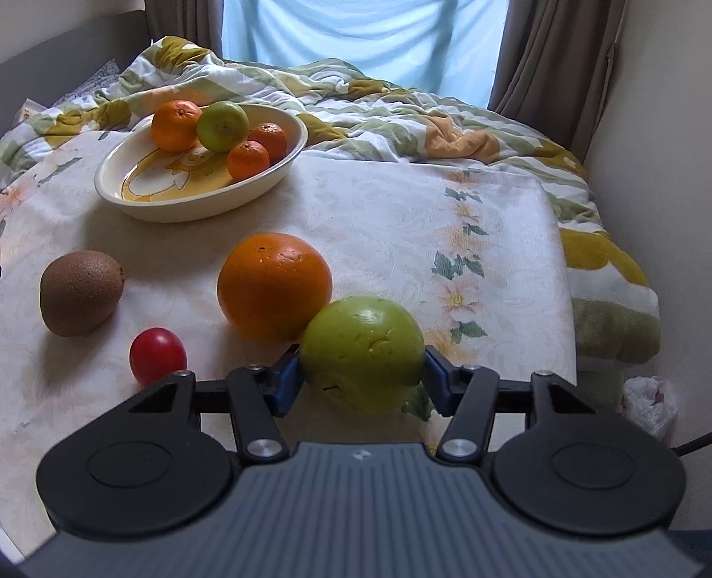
The depth gap between the point at <616, 262> and the farther point at <537, 114> is 695 mm.
The camera is separated from the point at <234, 74> by 796 mm.
A string stretched from the point at <460, 87> to the point at <460, 348> would measure 1417 mm.
